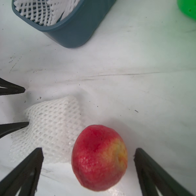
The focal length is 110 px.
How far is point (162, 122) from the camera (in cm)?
13.2
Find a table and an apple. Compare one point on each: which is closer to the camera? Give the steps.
Table: pixel (155, 84), depth ≈ 14.2 cm
Apple: pixel (98, 158), depth ≈ 9.6 cm
Depths: 9.6 < 14.2
Closer: apple
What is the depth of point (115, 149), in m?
0.10
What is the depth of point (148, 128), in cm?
13.6
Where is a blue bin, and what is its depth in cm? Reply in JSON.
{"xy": [74, 32], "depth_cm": 16.1}
